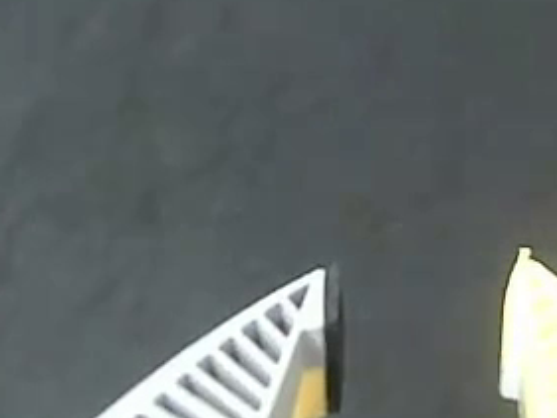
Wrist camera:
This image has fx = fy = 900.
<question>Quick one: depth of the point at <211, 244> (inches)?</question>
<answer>9.5 inches</answer>
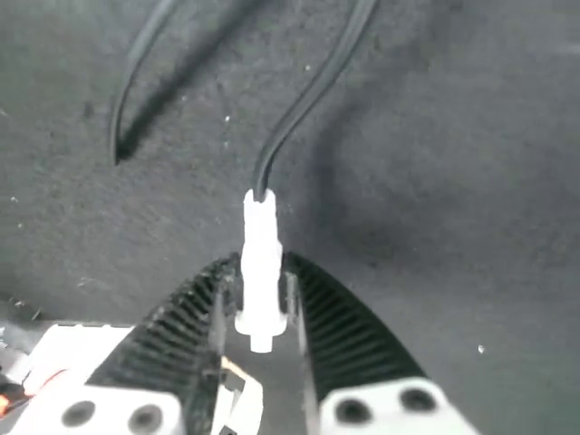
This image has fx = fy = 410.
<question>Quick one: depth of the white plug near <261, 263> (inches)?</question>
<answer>4.6 inches</answer>
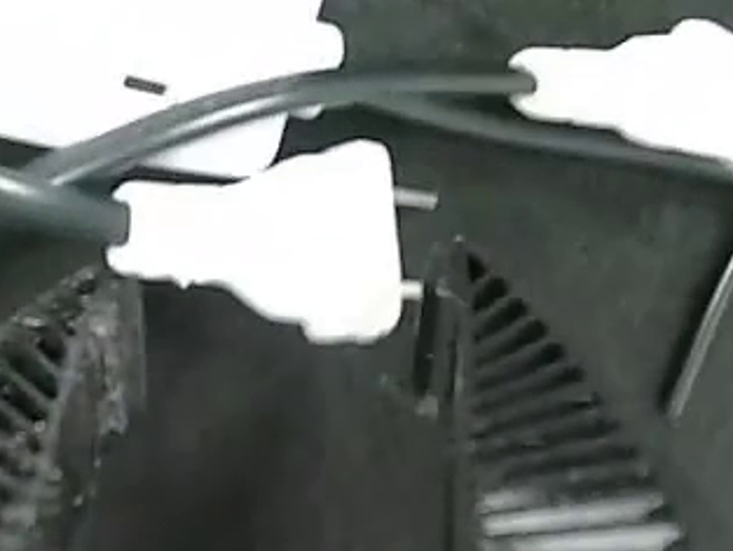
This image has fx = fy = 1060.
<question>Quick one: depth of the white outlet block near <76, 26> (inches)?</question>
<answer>4.2 inches</answer>
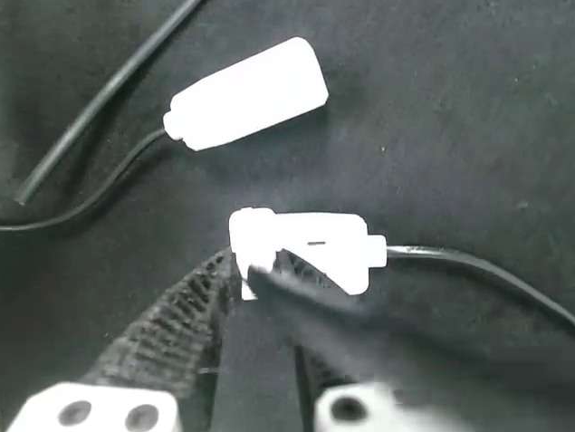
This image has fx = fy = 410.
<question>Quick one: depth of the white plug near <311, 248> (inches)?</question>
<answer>5.4 inches</answer>
